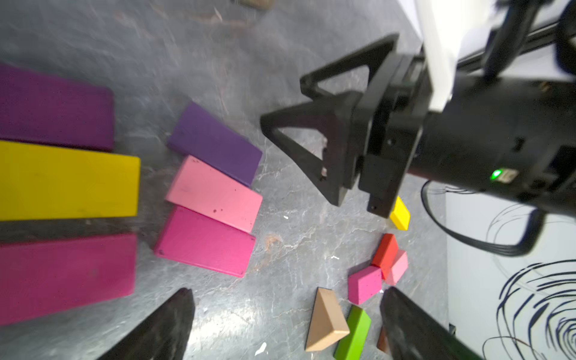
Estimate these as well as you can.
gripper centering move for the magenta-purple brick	103 millimetres left, then 75 millimetres up
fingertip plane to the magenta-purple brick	32 millimetres
